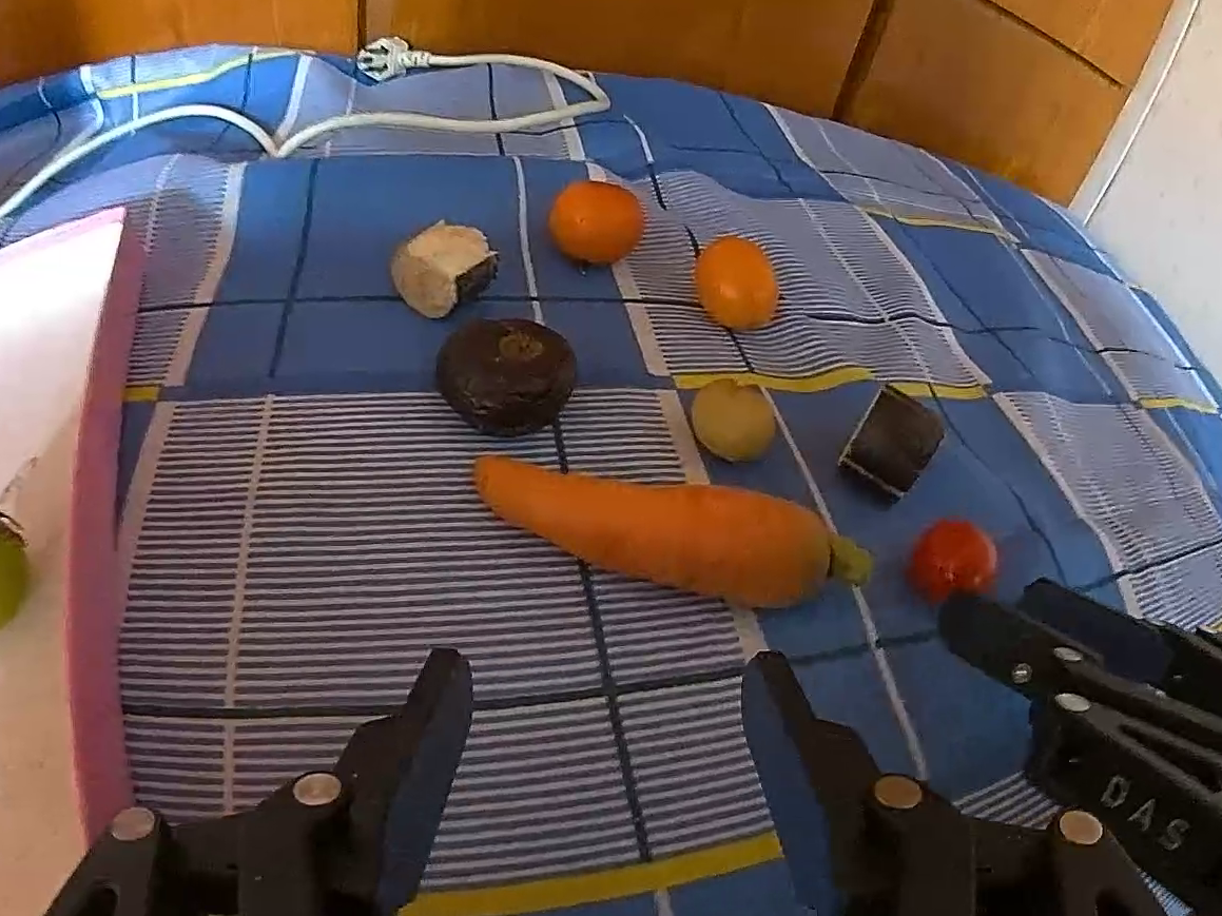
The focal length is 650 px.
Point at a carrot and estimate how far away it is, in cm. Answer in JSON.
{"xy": [672, 534], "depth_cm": 16.2}
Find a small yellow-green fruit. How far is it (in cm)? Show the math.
Pixel: (732, 418)
Edges: (689, 421), (777, 421)
Size in pixels = 777 - 689 = 88 px
Physical size ~ 2.9 cm
Distance from the camera = focal length * physical size / size in pixels = 650 * 2.9 / 88 = 21.4 cm
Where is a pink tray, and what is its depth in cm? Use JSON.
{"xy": [103, 433], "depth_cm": 14.6}
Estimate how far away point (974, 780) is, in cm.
15.1
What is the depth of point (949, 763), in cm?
15.3
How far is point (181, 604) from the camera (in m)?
0.142
